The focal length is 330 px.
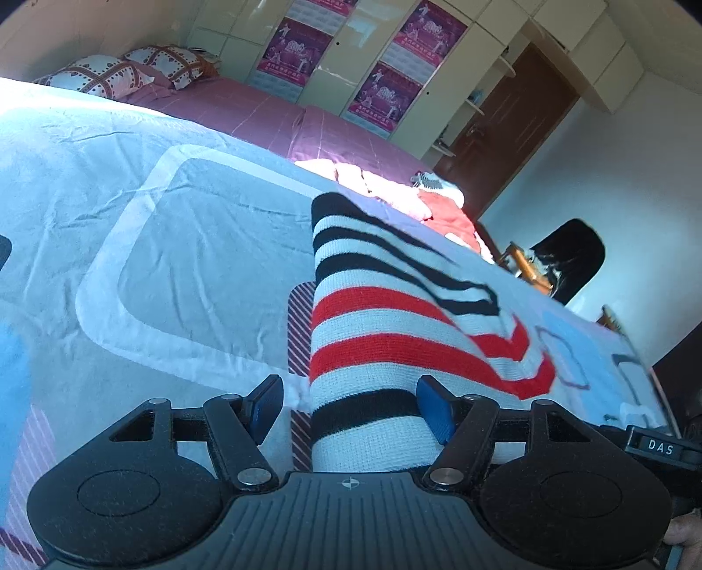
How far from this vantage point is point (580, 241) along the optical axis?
220.9 cm

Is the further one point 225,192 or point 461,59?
point 461,59

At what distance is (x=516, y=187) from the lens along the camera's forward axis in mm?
3108

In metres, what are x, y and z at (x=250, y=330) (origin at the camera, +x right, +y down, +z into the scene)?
(-0.061, 0.016, 0.195)

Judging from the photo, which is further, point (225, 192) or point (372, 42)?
point (372, 42)

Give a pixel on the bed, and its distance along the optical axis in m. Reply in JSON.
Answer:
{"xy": [184, 245], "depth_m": 0.205}

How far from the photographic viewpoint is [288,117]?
138.0 cm

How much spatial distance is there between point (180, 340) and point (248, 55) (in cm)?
238.7

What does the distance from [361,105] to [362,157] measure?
44.39 inches

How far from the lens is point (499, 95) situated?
94.54 inches

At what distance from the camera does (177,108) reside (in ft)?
3.029

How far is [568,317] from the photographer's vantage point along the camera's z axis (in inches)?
21.57

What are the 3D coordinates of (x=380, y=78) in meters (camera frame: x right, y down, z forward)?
(0.212, -1.626, 1.950)

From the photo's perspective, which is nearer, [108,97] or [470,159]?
[108,97]

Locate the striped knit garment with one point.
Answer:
(386, 333)

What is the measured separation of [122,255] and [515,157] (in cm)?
367.4

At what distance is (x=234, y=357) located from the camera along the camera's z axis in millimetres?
177

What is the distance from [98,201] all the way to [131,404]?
156 mm

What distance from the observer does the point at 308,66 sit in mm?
1830
